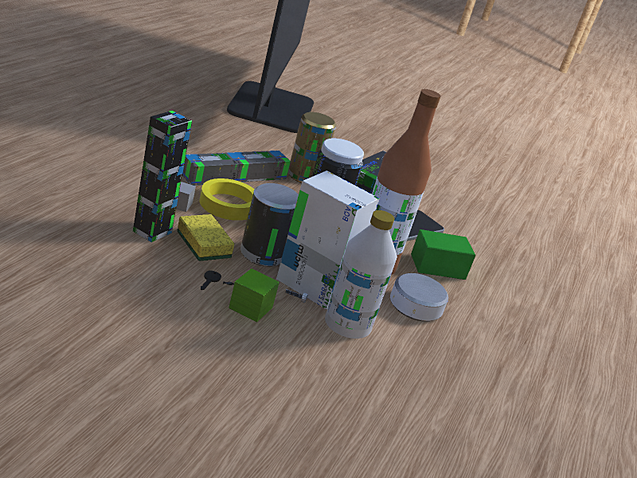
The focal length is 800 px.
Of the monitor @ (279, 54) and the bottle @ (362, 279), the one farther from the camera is the monitor.
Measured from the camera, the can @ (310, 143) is 146.9 centimeters away.
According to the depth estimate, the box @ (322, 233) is 113.5 centimeters from the camera.
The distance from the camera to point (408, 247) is 139.9 centimeters.
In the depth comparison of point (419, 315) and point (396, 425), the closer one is point (396, 425).
